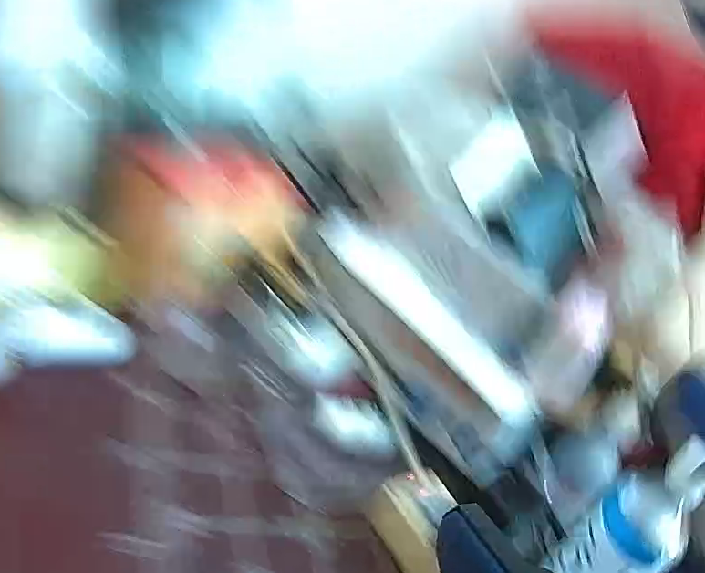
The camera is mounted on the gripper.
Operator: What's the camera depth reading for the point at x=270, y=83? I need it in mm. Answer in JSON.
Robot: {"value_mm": 719}
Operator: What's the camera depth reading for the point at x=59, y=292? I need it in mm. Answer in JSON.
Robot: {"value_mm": 447}
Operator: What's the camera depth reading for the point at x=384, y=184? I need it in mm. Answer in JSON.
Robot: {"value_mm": 588}
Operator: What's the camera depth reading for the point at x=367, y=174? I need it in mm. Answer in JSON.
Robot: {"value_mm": 621}
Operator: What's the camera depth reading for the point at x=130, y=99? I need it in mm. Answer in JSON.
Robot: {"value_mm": 572}
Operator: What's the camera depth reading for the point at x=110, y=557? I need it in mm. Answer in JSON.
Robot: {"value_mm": 293}
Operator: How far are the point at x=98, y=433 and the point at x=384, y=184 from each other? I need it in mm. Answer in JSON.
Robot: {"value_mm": 376}
